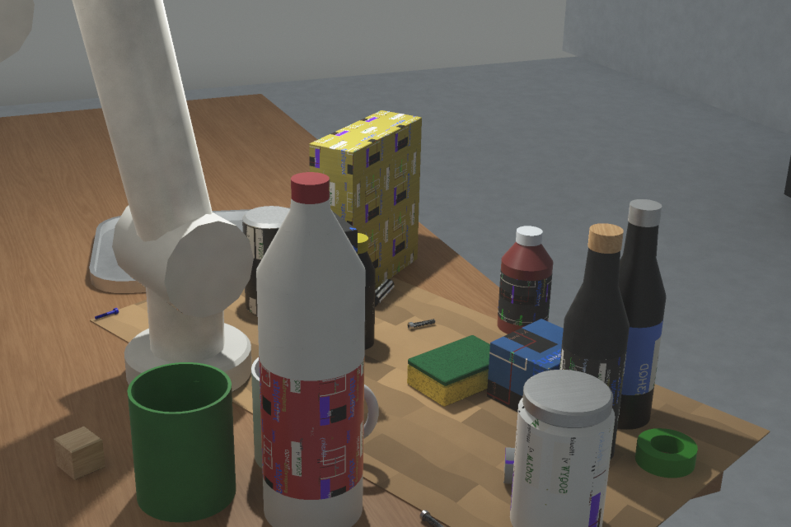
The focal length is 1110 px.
distance from camera to point x=538, y=155	189.6 inches
the cube near x=79, y=453 depth estimate	39.8 inches
the mug near x=182, y=442 distance from viewpoint	36.7 inches
farthest of point x=394, y=254 and the bottle near x=311, y=365	Point x=394, y=254
point x=539, y=366 depth from viewpoint	43.3 inches
the bolt near x=429, y=519 camera depth	38.0 inches
sensor-to-point x=133, y=382 distance	38.0 inches
point x=367, y=314 vs point x=750, y=225 closest	Point x=367, y=314
